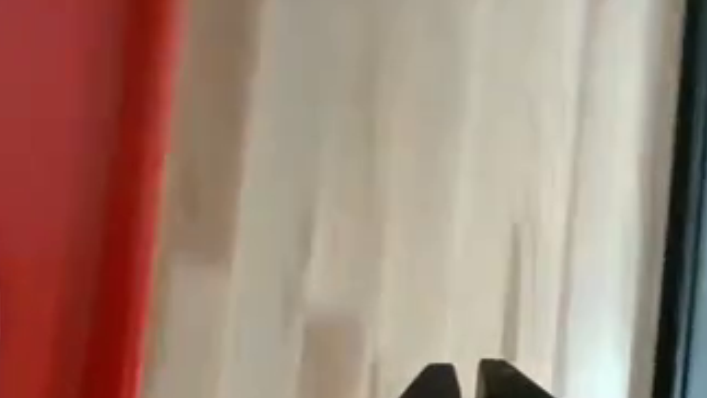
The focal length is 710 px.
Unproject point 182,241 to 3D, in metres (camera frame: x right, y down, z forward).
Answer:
(-0.086, 0.022, 0.363)

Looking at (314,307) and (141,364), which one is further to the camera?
(314,307)

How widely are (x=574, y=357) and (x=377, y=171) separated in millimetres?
191

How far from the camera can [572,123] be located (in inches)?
18.87

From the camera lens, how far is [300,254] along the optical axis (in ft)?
1.279

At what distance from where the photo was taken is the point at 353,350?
39.9 centimetres

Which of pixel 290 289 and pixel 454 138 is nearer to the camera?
pixel 290 289

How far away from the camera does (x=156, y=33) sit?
35.0 centimetres

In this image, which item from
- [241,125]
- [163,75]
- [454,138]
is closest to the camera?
[163,75]

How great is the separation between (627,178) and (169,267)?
1.057 feet

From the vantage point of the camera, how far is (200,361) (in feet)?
1.188

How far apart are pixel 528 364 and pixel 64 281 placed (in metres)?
0.283

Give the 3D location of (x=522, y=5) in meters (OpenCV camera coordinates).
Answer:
(0.110, -0.125, 0.468)

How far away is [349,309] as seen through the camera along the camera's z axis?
0.400m

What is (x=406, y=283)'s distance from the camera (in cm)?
41.7

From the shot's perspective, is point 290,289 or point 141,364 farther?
point 290,289

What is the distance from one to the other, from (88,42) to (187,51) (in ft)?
0.154

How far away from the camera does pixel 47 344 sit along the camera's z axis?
0.329 m

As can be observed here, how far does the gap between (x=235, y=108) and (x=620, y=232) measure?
284 mm

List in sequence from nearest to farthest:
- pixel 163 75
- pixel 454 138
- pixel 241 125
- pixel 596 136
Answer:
1. pixel 163 75
2. pixel 241 125
3. pixel 454 138
4. pixel 596 136

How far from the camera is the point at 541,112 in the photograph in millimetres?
469

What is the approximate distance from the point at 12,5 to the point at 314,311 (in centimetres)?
20.6

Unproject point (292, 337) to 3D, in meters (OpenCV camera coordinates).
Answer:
(-0.033, 0.076, 0.384)
